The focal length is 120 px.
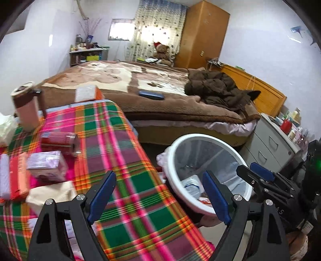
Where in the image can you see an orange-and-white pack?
[14,179]

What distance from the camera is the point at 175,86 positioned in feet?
3.316

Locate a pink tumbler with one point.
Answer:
(27, 107)

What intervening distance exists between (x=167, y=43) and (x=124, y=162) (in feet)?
8.759

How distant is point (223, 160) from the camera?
0.355 meters

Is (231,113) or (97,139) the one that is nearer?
(97,139)

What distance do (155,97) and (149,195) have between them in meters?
0.571

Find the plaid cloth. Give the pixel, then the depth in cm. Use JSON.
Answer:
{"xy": [112, 140], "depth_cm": 27.1}

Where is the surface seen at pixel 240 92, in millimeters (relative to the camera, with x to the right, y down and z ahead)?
(659, -375, 785)

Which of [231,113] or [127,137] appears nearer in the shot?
[127,137]

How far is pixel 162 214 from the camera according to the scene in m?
0.173

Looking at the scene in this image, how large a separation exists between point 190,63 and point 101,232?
2160mm

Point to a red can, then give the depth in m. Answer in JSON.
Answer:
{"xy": [59, 141], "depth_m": 0.177}

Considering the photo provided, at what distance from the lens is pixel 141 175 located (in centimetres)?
22.1

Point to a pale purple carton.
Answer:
(47, 166)

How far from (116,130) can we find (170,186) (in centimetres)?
18.7

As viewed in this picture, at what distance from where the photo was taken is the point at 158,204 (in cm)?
18.7

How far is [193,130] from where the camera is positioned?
663 mm

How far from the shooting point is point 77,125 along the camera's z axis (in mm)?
285

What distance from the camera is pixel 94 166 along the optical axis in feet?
0.690

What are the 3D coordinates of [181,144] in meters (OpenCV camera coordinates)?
(0.062, 0.014, 0.326)

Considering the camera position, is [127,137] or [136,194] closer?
[136,194]
